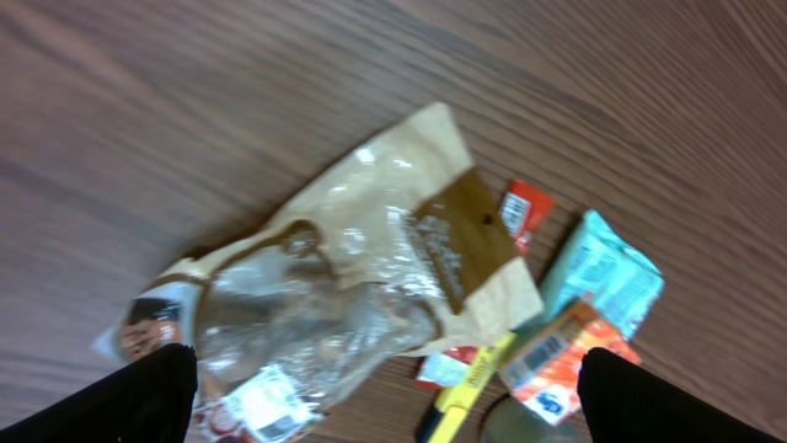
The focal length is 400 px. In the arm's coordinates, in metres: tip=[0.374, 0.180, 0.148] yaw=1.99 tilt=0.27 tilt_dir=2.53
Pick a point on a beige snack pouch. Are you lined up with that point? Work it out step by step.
Beige snack pouch: pixel (378, 275)
Where the gripper would land: (336, 216)
Offset right in the picture ≈ 0.022 m
Offset up in the picture ≈ -0.035 m
Picture right, in the arm's axes = (cos(yaw), sin(yaw)) = (cos(1.99), sin(1.99)) = (-0.407, 0.913)
Picture up, in the arm's axes = (-sin(yaw), cos(yaw)) = (-0.913, -0.407)
Move = offset right × picture right + offset up × picture up = 0.022 × (-0.407, 0.913) + (-0.035) × (-0.913, -0.407) = (0.023, 0.034) m
New position = tip + move = (0.374, 0.180) + (0.023, 0.034) = (0.397, 0.214) m
Length of the move = √(0.023² + 0.034²) = 0.041 m
Lined up (within 0.02 m)? 0.041 ≥ 0.02, so no
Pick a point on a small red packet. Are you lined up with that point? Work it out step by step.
Small red packet: pixel (525, 207)
Where the gripper would land: (336, 216)
Offset right in the picture ≈ 0.122 m
Offset up in the picture ≈ -0.005 m, ignoring height (the point only appears above the landing spot because of the viewpoint)
Picture right, in the arm's axes = (cos(yaw), sin(yaw)) = (cos(1.99), sin(1.99)) = (-0.407, 0.913)
Picture up, in the arm's axes = (-sin(yaw), cos(yaw)) = (-0.913, -0.407)
Move = offset right × picture right + offset up × picture up = 0.122 × (-0.407, 0.913) + (-0.005) × (-0.913, -0.407) = (-0.045, 0.113) m
New position = tip + move = (0.374, 0.180) + (-0.045, 0.113) = (0.329, 0.293) m
Length of the move = √((-0.045)² + 0.113²) = 0.122 m
Lined up (within 0.02 m)? 0.122 ≥ 0.02, so no
